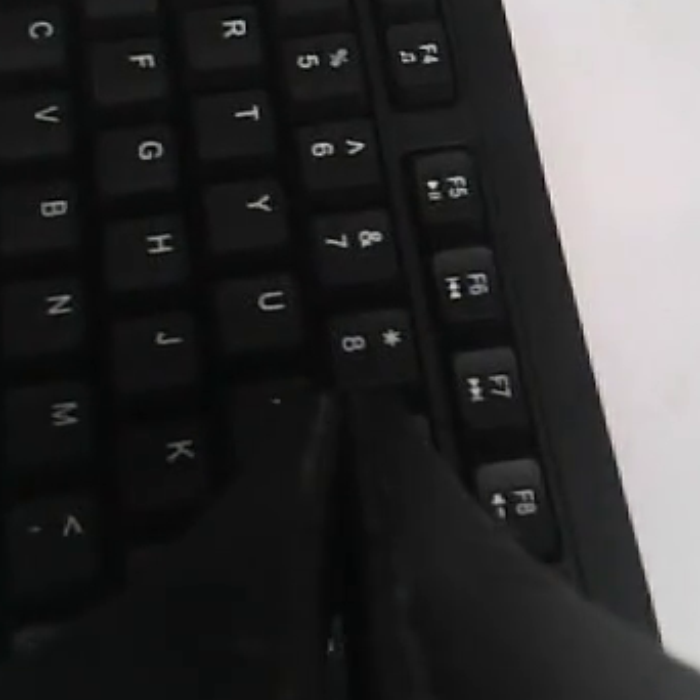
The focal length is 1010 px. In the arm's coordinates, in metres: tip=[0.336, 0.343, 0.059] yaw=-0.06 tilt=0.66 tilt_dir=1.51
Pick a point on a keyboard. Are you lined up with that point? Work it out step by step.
Keyboard: pixel (162, 156)
Spot straight below the gripper: (330, 526)
Error right in the picture ≈ -0.032 m
Error up in the picture ≈ 0.067 m
Picture right, in the arm's axes = (cos(yaw), sin(yaw)) = (cos(-0.06), sin(-0.06)) = (0.998, -0.060)
Picture up, in the arm's axes = (-sin(yaw), cos(yaw)) = (0.060, 0.998)
Move = error right · picture right + error up · picture up = -0.032 · (0.998, -0.060) + 0.067 · (0.060, 0.998) = (-0.028, 0.069) m
Target = tip + move = (0.336, 0.343) + (-0.028, 0.069) = (0.308, 0.412) m
Length of the move = √((-0.028)² + 0.069²) = 0.074 m
Lined up (within 0.02 m)? 0.074 ≥ 0.02, so no
